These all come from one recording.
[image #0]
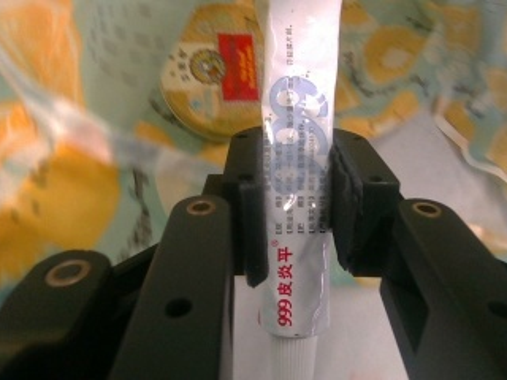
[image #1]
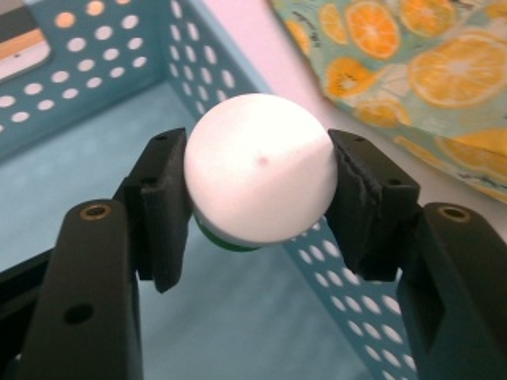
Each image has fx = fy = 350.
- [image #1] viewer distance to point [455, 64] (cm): 20.3
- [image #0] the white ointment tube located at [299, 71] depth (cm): 8.0
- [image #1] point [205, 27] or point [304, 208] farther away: point [205, 27]
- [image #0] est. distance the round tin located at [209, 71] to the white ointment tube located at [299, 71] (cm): 11.6
